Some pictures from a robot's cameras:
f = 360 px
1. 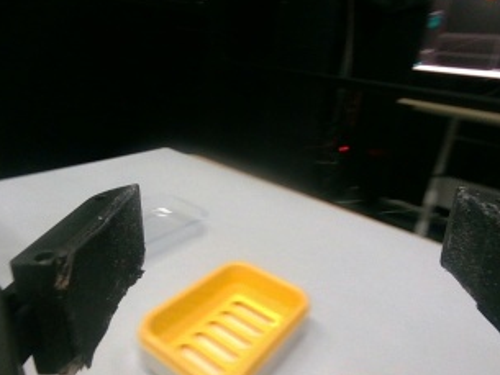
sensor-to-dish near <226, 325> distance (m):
0.307
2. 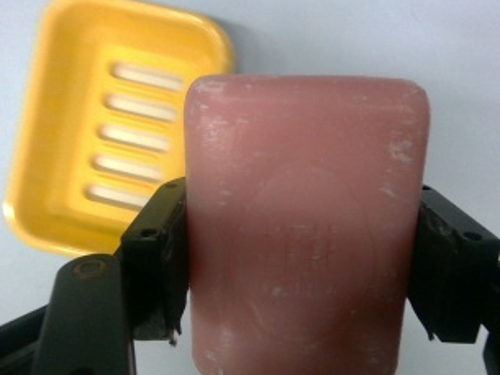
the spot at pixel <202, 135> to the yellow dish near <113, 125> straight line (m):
0.151
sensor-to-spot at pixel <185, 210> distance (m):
0.077
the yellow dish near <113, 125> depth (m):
0.198
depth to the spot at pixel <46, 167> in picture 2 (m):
0.187
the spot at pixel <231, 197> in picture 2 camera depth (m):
0.065
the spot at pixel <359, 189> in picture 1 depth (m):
2.130
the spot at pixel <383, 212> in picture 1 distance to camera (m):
2.020
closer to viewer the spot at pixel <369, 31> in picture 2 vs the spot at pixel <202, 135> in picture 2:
spot at pixel <202, 135> in picture 2
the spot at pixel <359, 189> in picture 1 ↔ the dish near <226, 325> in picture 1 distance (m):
1.949
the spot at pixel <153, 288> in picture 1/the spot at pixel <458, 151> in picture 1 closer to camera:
spot at pixel <153, 288> in picture 1
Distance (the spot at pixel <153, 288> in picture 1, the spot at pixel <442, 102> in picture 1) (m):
1.130
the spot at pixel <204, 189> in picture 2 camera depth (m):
0.066
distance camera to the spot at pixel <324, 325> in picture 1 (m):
0.334
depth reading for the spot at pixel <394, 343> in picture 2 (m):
0.073
